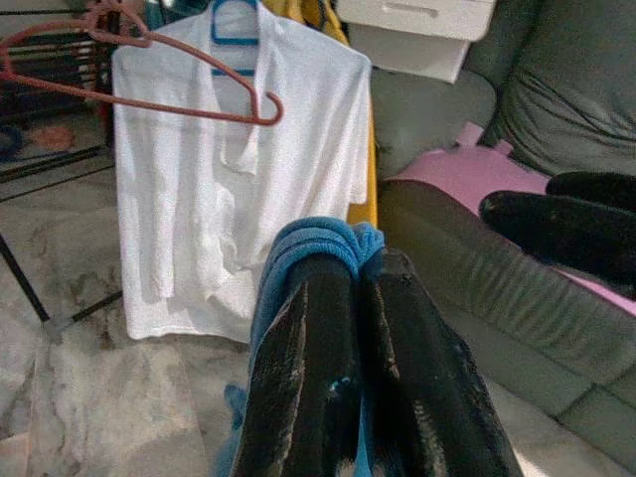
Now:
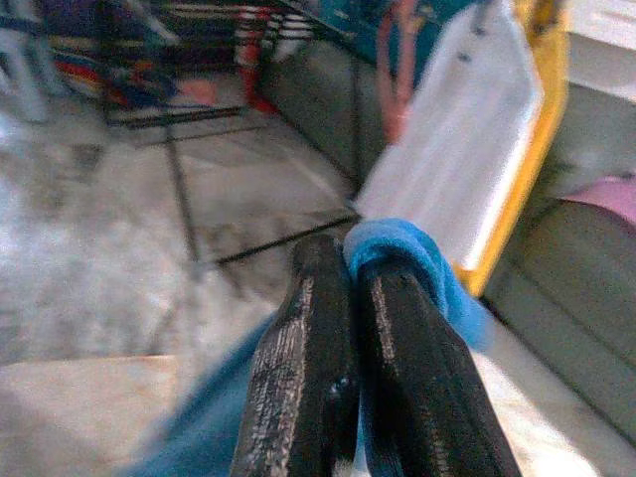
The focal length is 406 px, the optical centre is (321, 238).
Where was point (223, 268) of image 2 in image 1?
[83, 322]
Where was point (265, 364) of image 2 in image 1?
on the gripper
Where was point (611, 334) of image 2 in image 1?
[458, 294]
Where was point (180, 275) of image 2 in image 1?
[32, 341]
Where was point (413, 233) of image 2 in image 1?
moved
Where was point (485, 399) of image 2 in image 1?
on the gripper
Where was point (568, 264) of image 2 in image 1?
[411, 239]
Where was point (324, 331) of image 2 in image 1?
on the gripper
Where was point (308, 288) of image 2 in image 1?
on the gripper
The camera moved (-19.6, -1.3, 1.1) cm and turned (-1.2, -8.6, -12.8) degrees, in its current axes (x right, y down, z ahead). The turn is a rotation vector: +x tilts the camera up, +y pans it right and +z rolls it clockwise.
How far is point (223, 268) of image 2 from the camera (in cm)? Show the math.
Same point in image 1: (83, 322)
Lens distortion: small
Corrected for the turn = (83, 322) rotated by (1.2, 8.6, 12.8) degrees = (148, 263)
Parallax in x = 148 - 223 = -75 px
Pixels from centre = 148 - 321 = -173 px
Depth = (focal length * move right - pixels from centre * move ahead) / parallax = (406 * (-19.6) - (-173) * 1.1) / (-75) = (-7957.6 - (-190.3)) / (-75) = -7767.3 / (-75) = 103.6 cm
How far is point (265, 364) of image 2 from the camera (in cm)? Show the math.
Same point in image 1: it moves with the camera, so can't triangulate
Estimated depth: about 6.2 cm
